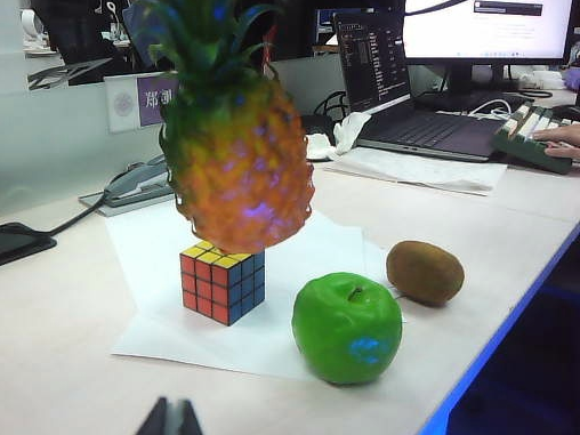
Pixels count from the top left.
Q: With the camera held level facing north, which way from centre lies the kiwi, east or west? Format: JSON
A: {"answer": "east"}
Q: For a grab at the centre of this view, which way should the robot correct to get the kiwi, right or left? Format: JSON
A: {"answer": "right"}
